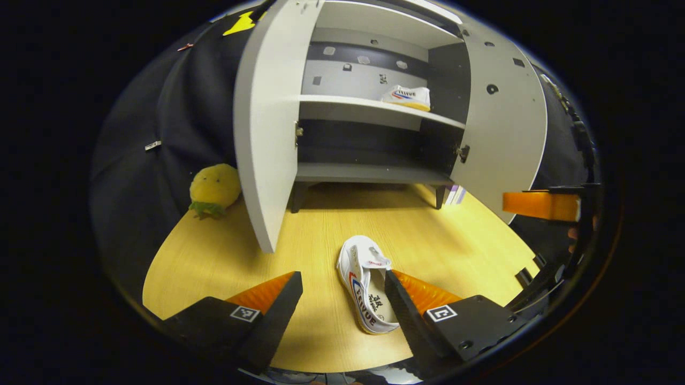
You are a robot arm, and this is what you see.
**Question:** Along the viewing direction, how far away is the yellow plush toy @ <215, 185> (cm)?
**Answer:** 36.3 cm from the camera.

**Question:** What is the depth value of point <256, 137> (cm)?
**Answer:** That's 11.8 cm.

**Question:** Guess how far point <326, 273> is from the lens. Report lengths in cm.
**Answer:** Around 28.9 cm.

